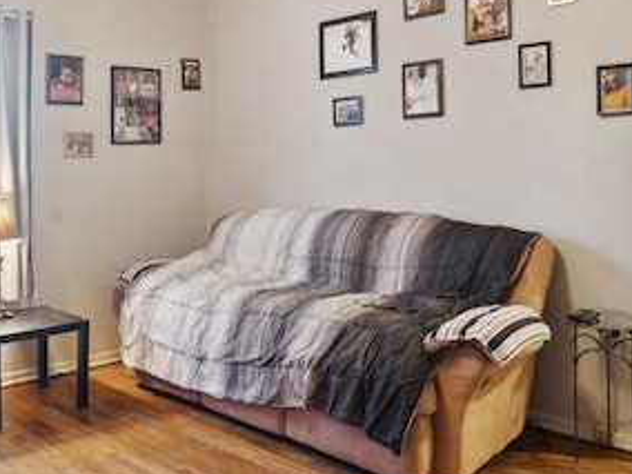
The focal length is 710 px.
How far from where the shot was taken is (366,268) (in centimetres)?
356

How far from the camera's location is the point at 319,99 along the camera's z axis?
13.6 ft

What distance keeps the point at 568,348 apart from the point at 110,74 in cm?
297

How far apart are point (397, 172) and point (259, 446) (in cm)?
158

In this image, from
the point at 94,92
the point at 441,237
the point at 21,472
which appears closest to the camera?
the point at 21,472

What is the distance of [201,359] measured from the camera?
11.0ft

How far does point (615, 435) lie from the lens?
314 centimetres

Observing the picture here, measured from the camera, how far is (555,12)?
3168 mm

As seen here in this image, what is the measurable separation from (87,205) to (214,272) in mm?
918

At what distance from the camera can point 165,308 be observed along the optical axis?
361 cm

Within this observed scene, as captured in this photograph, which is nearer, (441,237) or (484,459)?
(484,459)

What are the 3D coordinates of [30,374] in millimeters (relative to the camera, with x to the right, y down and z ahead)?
(-1631, 778, 3986)

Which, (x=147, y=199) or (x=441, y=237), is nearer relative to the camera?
(x=441, y=237)

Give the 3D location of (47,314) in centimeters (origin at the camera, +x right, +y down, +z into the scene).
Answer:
(-140, 40, 362)

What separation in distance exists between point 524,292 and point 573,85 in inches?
36.8

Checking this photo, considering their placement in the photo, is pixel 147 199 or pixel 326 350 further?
pixel 147 199

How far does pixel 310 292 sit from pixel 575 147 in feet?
4.48

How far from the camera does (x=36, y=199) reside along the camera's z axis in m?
3.93

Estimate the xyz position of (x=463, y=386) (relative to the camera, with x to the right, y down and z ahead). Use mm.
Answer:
(525, 530, 2622)

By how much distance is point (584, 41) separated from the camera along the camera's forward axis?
3099 millimetres

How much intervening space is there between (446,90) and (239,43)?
1.63m

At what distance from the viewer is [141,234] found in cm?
447

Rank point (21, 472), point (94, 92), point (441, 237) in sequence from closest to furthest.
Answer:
1. point (21, 472)
2. point (441, 237)
3. point (94, 92)
